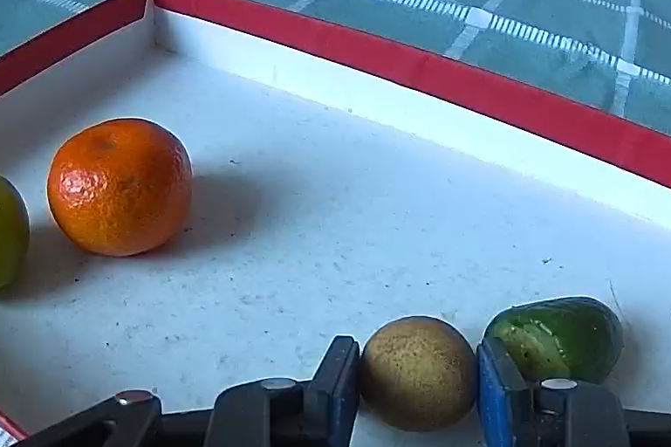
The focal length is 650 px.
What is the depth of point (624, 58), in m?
0.368
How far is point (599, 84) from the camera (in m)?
0.338
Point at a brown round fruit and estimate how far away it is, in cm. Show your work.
Pixel: (421, 366)
Opposite edges: (417, 316), (417, 430)
Span in the image = 430 - 316 = 114 px
True span ≈ 2.3 cm
Distance = focal length × true span / span in the image = 650 × 2.3 / 114 = 13.1 cm
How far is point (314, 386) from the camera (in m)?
0.105
